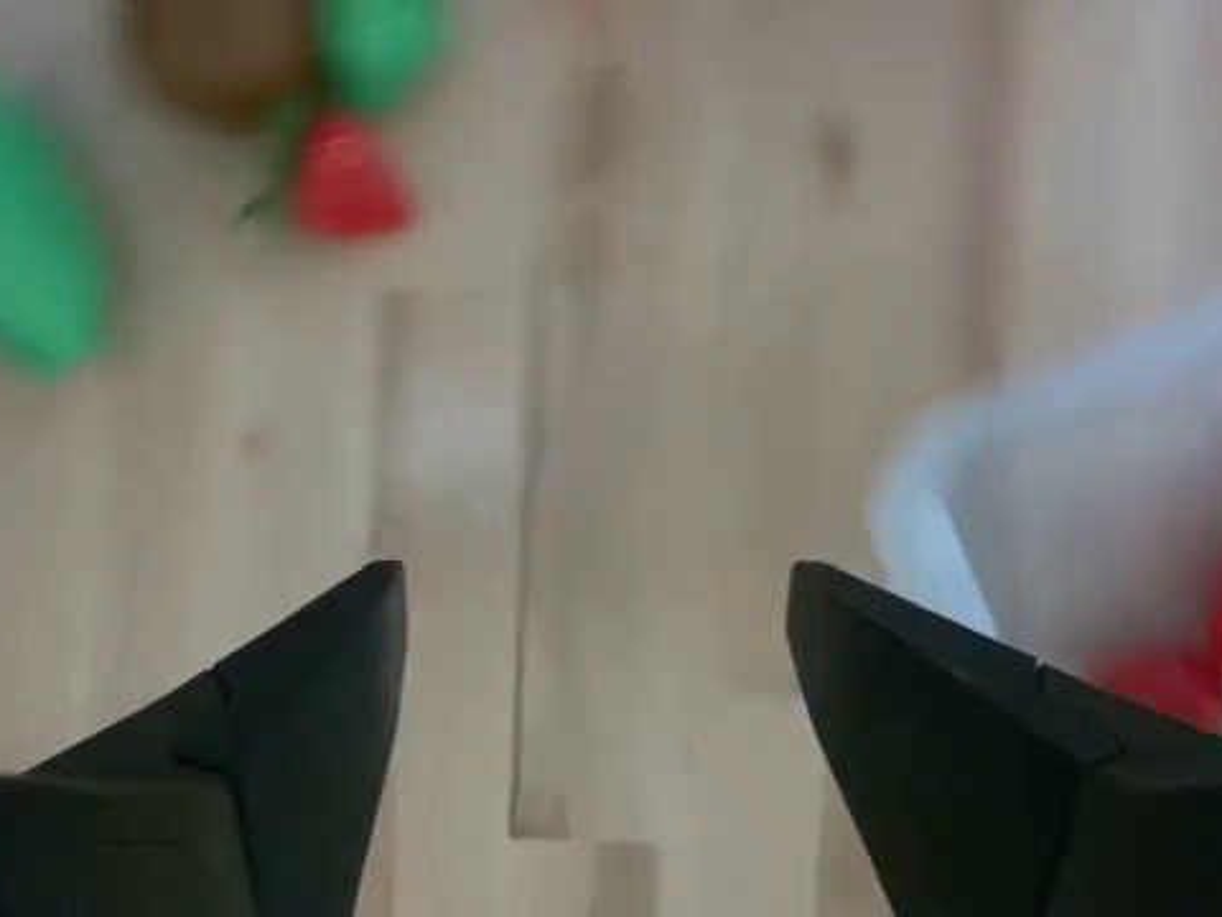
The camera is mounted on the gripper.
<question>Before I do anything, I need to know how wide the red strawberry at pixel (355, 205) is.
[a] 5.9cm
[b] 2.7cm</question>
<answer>[b]</answer>
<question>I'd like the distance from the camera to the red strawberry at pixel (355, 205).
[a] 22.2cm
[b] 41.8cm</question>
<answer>[a]</answer>
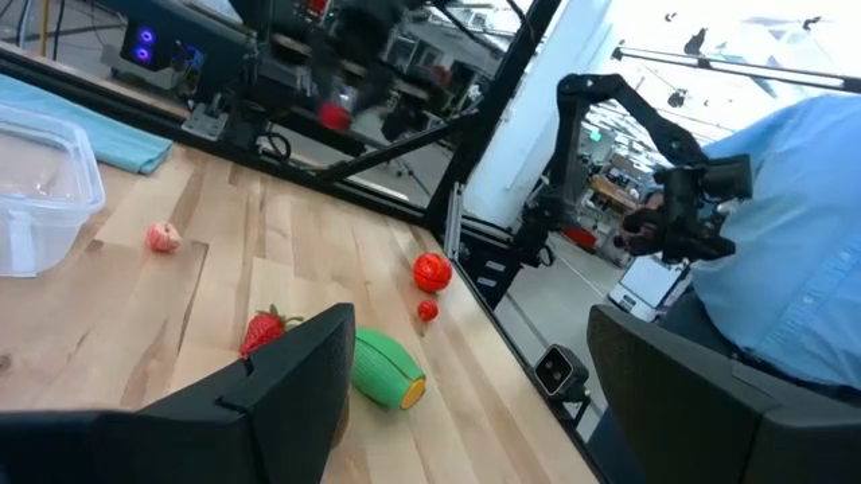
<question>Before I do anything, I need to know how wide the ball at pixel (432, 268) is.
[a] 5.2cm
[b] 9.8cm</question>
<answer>[a]</answer>
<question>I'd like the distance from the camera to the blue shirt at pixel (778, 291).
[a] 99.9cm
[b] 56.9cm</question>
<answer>[b]</answer>
